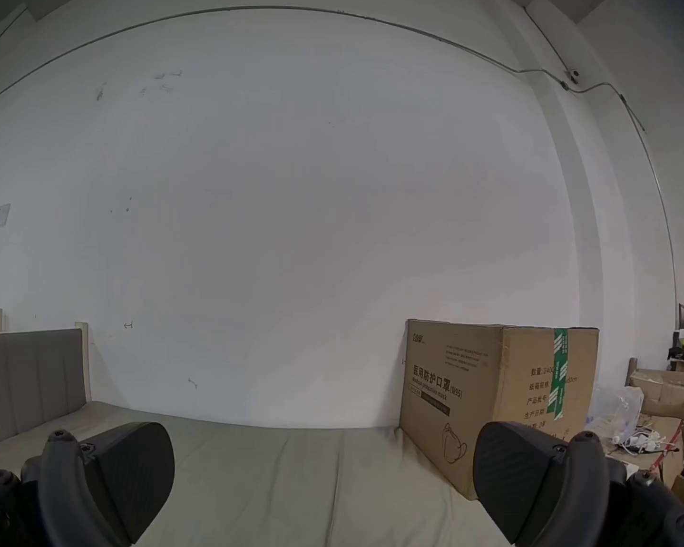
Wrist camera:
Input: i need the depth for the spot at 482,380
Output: 62.8 centimeters
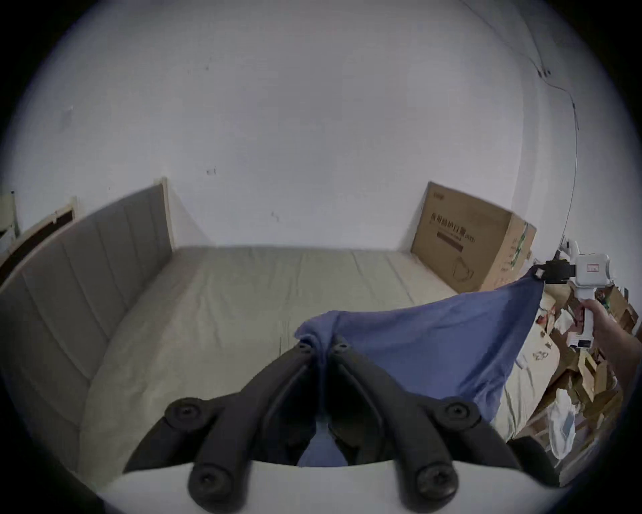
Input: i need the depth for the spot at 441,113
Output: 81.7 centimeters
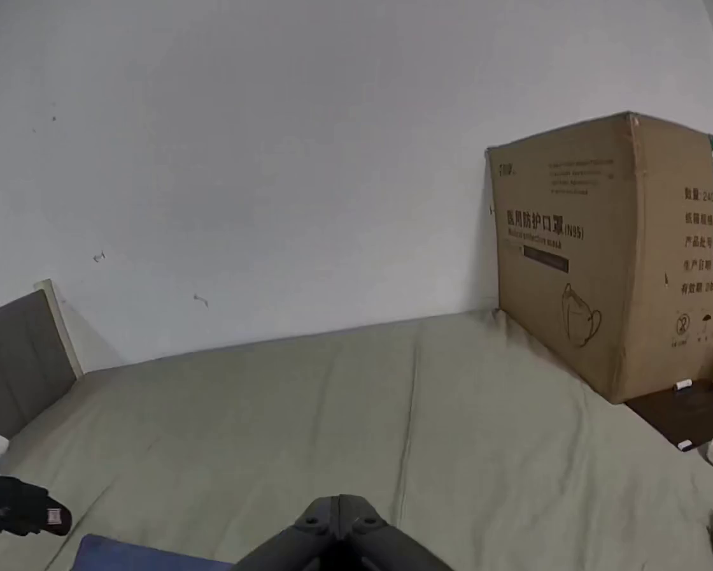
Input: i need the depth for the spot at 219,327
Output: 108.9 centimeters
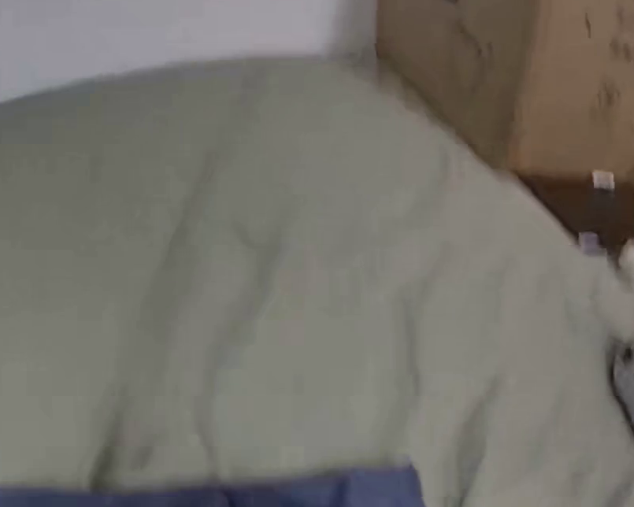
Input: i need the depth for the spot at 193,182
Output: 52.4 centimeters
